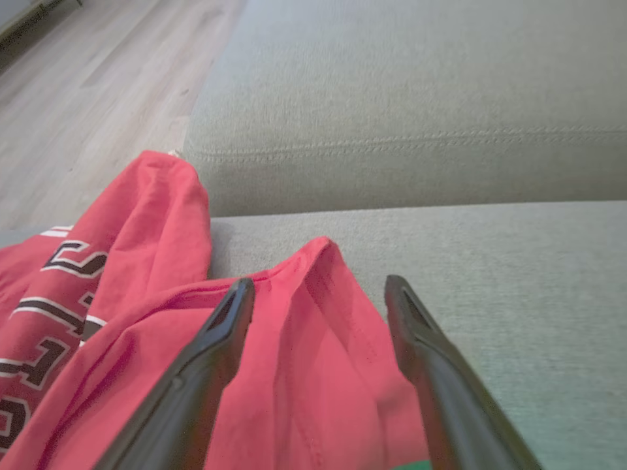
[request] what is distance between the spot at pixel (540, 347) and the jersey at (125, 261)
Round it.
[reply] About 21 cm
[request] Is distance camera to the spot at pixel (31, 195) smaller than 50 cm? Return a boolean.
[reply] False
[request] Give me the difference in range between the spot at pixel (147, 115) and the jersey at (125, 261), the first being farther. Round it.
[reply] About 93 cm
